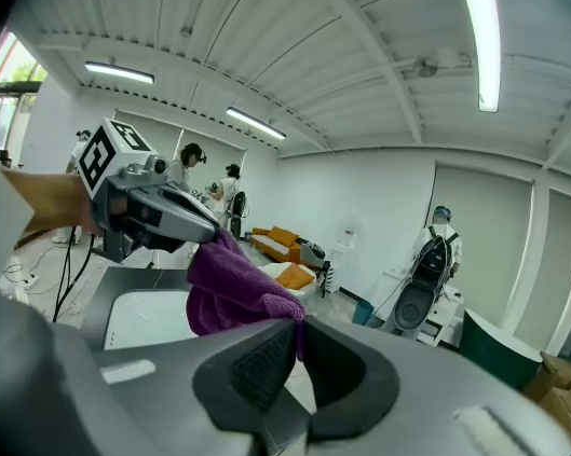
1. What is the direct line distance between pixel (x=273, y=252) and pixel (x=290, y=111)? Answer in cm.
288.0
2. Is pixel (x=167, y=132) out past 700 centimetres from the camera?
No
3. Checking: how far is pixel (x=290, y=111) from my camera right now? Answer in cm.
262.8
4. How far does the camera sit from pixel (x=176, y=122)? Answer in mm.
3196
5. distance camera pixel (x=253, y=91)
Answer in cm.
218.1
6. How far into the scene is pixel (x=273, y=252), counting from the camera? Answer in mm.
3635
